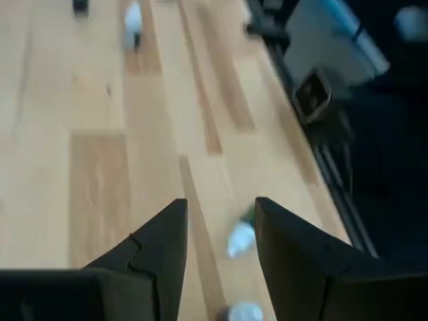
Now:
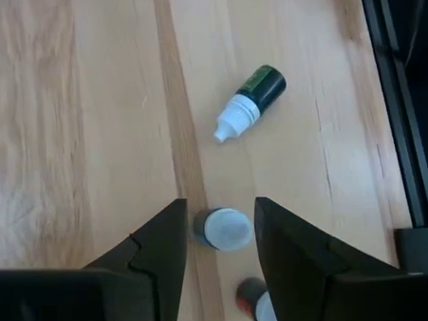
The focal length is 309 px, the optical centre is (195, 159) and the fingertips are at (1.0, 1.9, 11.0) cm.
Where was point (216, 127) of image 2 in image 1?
[228, 248]
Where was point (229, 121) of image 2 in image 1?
[236, 242]
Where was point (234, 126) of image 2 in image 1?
[241, 246]
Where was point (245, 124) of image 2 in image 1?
[248, 244]
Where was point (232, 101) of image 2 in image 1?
[237, 229]
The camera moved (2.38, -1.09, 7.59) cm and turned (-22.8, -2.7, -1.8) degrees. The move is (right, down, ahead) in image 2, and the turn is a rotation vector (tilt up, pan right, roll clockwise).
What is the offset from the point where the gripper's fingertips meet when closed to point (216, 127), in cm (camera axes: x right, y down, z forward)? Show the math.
In image 1: (228, 248)
Lens distortion: small
Corrected for the turn = (228, 248) rotated by (22.8, 2.7, 1.8) degrees = (241, 124)
Disparity in x = 241 - 216 = 25 px
Pixels from centre = 241 - 195 = 46 px
Depth = (focal length * move right - pixels from centre * move ahead) / disparity = (309 * 2.38 - 46 * 7.59) / 25 = (735.42 - 349.14) / 25 = 386.28 / 25 = 15.5 cm
Right of the camera = (x - centre x) * depth / focal length = (216 - 195) * 15.5 / 309 = 1.1 cm
Down from the camera = (y - centre y) * depth / focal length = (127 - 159) * 15.5 / 309 = -1.6 cm
Offset = (right, down, depth) - fingertips = (1.1, -1.6, 15.5) - (1.0, 1.9, 11.0) = (0.1, -3.5, 4.5) cm
Would the fingertips close on that exact spot? no
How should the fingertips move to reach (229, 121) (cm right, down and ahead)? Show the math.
In image 1: (236, 242)
Lens distortion: small
Corrected for the turn = (236, 242) rotated by (22.8, 2.7, 1.8) degrees = (249, 118)
Disparity in x = 249 - 229 = 20 px
Pixels from centre = 249 - 195 = 54 px
Depth = (focal length * move right - pixels from centre * move ahead) / disparity = (309 * 2.38 - 54 * 7.59) / 20 = (735.42 - 409.86) / 20 = 325.56 / 20 = 16.3 cm
Right of the camera = (x - centre x) * depth / focal length = (229 - 195) * 16.3 / 309 = 1.8 cm
Down from the camera = (y - centre y) * depth / focal length = (121 - 159) * 16.3 / 309 = -2.0 cm
Offset = (right, down, depth) - fingertips = (1.8, -2.0, 16.3) - (1.0, 1.9, 11.0) = (0.8, -3.9, 5.3) cm
Would the fingertips close on that exact spot? no
